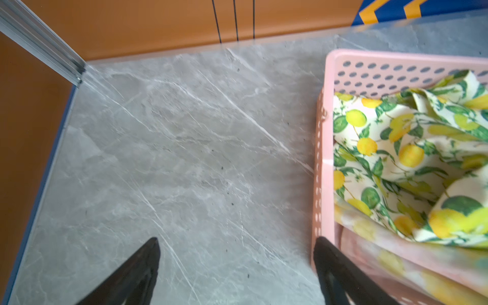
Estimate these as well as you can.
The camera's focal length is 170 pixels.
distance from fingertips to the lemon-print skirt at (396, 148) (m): 0.229
